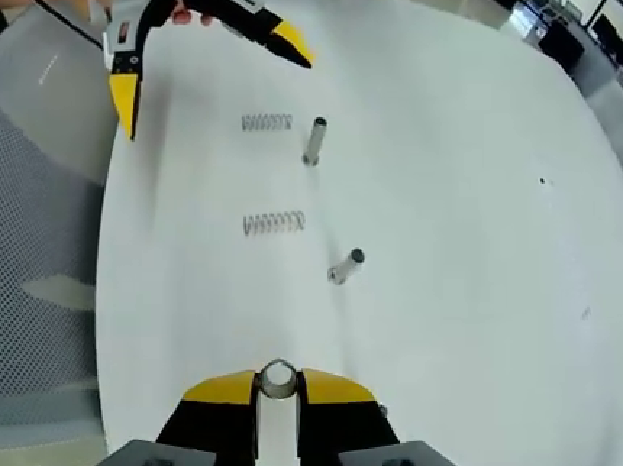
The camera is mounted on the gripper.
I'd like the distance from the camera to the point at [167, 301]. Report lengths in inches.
approximately 9.0 inches
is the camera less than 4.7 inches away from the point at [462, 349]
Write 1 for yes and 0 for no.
0
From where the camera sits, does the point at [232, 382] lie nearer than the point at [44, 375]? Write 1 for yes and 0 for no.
1
